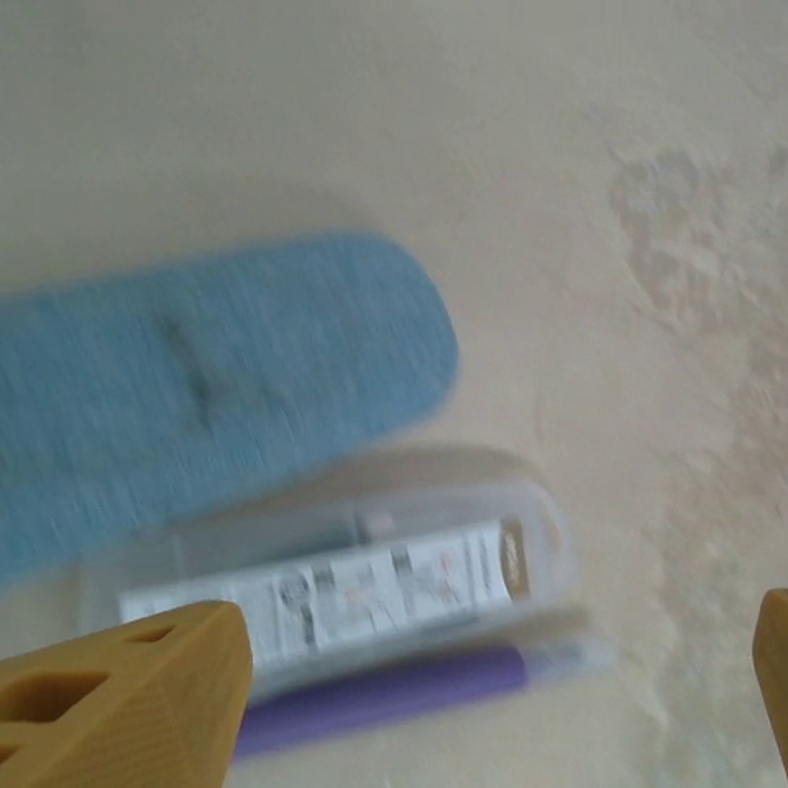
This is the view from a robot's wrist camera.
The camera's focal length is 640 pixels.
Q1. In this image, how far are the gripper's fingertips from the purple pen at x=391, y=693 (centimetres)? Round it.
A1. 11 cm.

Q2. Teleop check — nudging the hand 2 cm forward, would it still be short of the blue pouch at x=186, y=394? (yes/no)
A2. Yes.

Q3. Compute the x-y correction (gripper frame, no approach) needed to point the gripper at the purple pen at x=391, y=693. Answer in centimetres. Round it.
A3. Left: 3 cm, down: 9 cm.

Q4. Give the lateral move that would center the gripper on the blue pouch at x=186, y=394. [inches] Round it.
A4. Left: 3 in.

